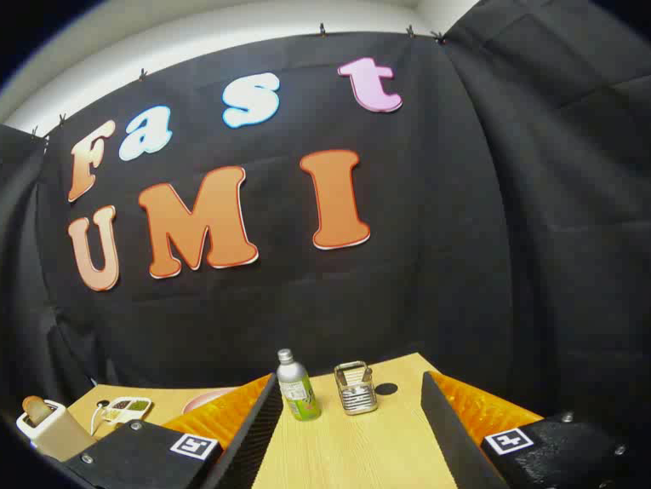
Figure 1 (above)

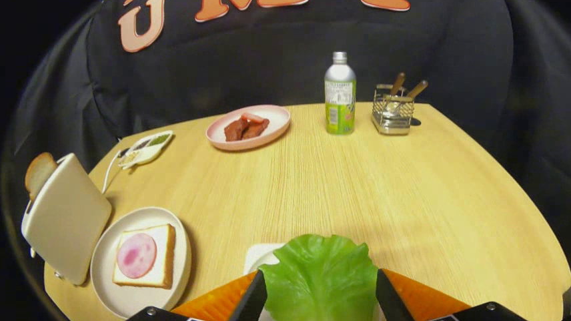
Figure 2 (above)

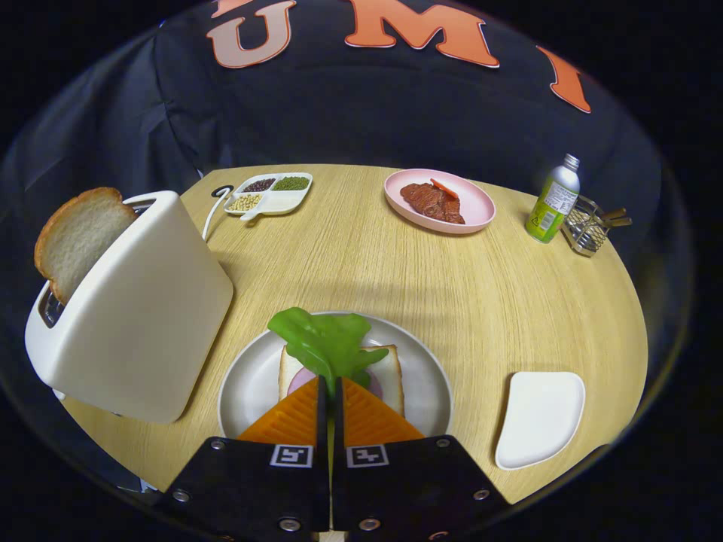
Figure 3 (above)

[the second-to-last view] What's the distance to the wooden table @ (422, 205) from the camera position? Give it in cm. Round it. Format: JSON {"estimate_cm": 26}
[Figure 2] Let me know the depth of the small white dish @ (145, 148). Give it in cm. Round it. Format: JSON {"estimate_cm": 52}
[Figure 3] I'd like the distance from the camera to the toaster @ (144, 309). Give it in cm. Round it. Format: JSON {"estimate_cm": 13}
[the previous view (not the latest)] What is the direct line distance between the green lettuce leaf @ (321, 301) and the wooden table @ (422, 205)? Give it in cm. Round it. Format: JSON {"estimate_cm": 21}
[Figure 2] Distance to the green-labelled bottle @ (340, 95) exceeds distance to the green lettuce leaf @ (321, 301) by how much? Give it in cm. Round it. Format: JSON {"estimate_cm": 25}
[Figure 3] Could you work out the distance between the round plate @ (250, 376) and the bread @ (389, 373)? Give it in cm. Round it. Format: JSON {"estimate_cm": 13}
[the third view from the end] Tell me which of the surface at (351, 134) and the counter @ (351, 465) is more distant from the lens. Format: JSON {"estimate": "surface at (351, 134)"}
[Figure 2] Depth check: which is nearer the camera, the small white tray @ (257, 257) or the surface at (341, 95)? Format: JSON {"estimate": "small white tray @ (257, 257)"}
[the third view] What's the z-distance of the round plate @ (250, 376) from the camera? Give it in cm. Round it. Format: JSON {"estimate_cm": 19}
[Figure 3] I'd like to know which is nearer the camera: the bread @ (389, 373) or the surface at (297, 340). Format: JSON {"estimate": "surface at (297, 340)"}
